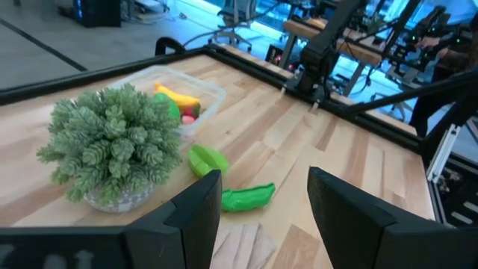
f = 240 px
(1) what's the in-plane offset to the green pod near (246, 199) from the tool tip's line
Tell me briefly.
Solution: The move is 0.3 cm to the left and 14.4 cm down.
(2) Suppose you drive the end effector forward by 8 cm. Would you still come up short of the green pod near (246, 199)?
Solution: yes
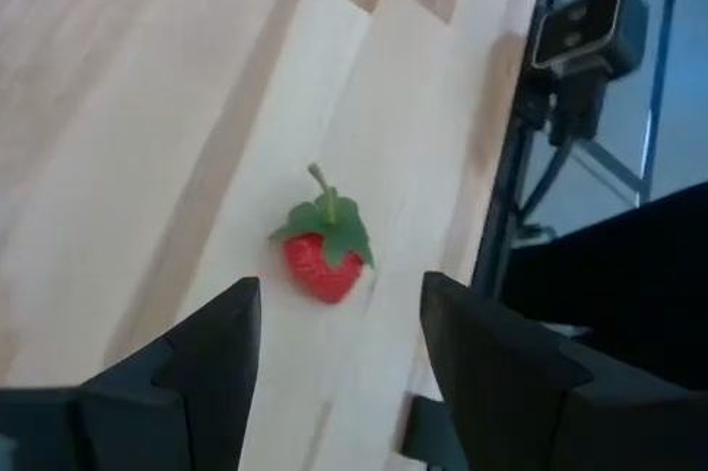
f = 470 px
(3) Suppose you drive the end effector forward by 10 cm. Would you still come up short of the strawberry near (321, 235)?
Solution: no
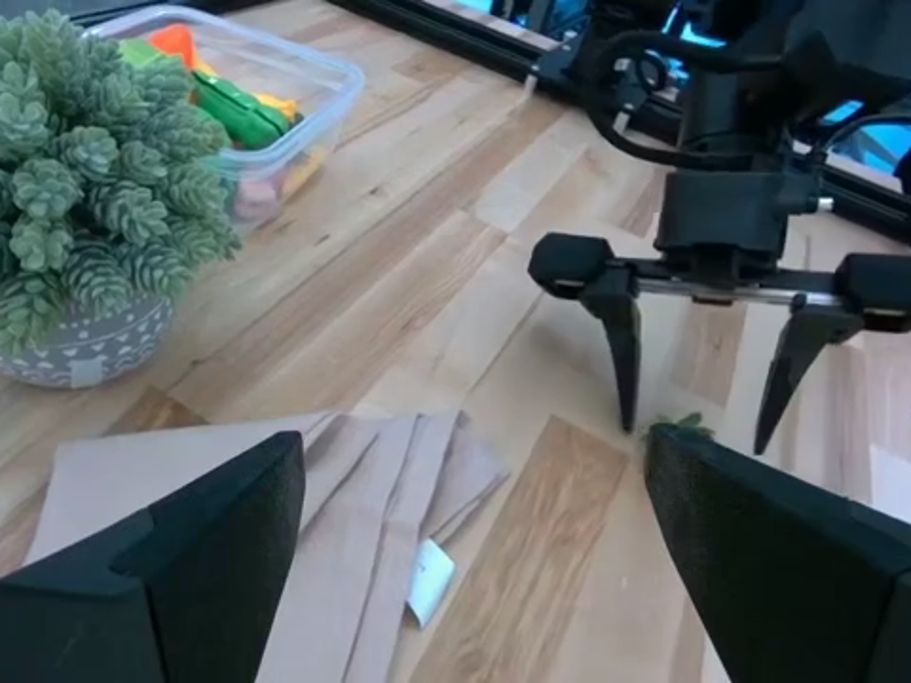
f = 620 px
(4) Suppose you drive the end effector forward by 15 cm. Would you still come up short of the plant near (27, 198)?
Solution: no
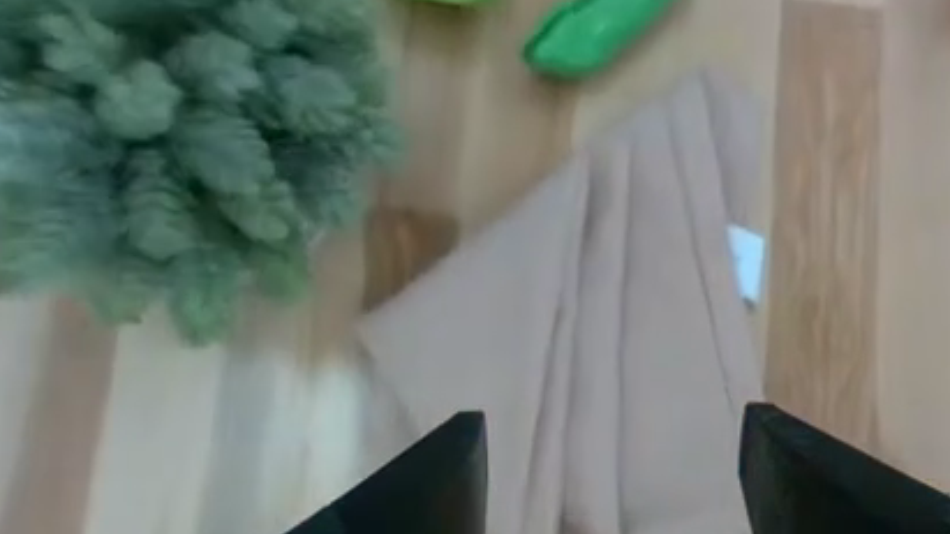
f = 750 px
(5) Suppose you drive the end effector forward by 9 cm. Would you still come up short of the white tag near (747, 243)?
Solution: yes
